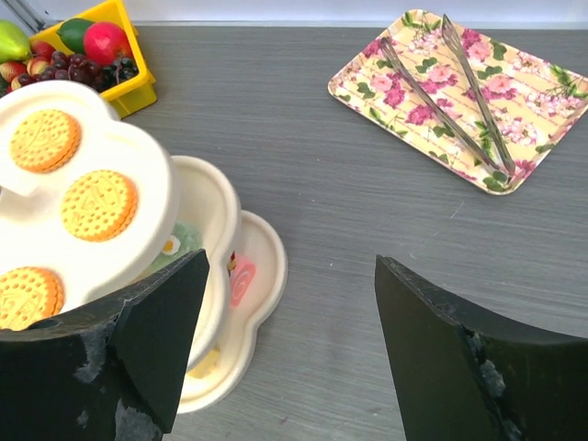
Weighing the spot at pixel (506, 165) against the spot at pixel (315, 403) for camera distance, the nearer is the spot at pixel (315, 403).
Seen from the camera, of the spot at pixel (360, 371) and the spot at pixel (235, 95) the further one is the spot at pixel (235, 95).
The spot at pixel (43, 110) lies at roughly 25 centimeters from the camera.
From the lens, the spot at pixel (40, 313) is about 19 centimeters away.
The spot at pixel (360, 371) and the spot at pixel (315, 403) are 6 centimeters apart.
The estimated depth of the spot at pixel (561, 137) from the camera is 44 centimeters.
